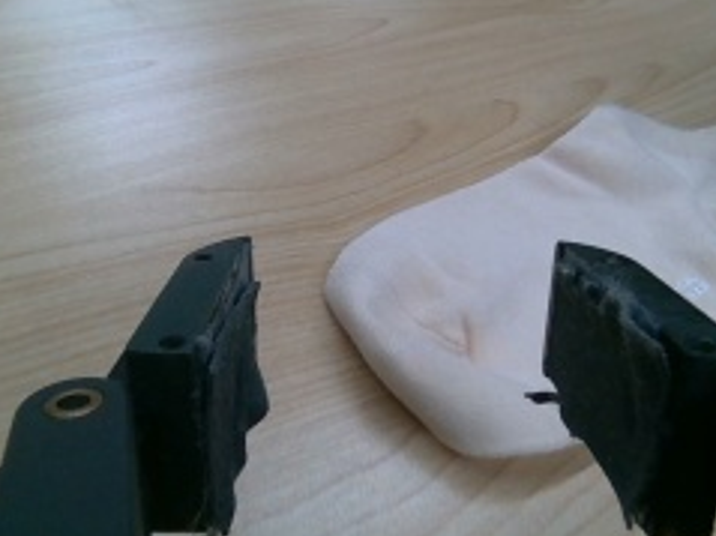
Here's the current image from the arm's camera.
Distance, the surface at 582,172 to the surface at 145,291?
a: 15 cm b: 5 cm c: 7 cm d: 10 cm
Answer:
a
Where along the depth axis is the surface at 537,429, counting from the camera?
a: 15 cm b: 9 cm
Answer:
a
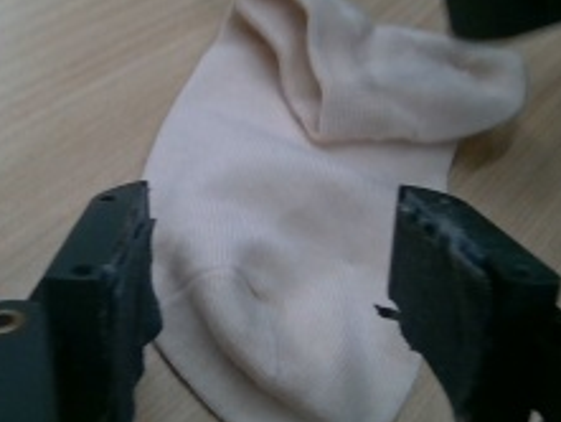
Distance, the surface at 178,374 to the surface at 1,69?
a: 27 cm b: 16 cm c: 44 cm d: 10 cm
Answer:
d
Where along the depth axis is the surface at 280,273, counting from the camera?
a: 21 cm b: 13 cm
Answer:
b
